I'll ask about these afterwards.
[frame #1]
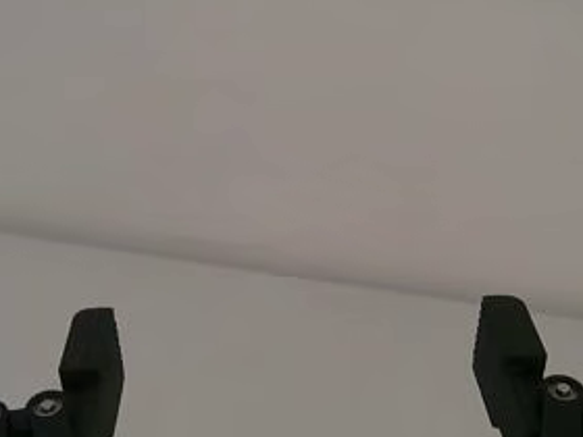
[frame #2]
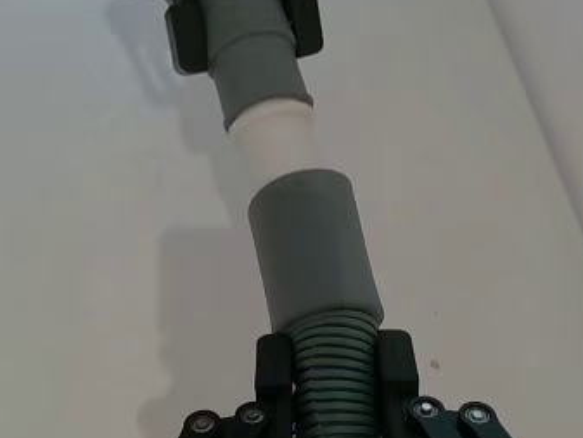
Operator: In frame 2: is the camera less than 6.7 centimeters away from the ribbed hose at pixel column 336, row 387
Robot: No.
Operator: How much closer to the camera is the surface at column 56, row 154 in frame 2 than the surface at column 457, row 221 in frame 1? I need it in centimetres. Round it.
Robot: 27
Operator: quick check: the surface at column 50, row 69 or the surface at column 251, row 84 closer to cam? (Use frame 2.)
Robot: surface at column 251, row 84
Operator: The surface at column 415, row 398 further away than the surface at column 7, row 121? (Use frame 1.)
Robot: No.
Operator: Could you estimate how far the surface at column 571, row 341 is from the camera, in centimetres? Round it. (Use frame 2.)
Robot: 34
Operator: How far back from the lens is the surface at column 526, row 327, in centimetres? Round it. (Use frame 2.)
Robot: 34
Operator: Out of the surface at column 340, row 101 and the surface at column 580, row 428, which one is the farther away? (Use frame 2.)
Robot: surface at column 340, row 101
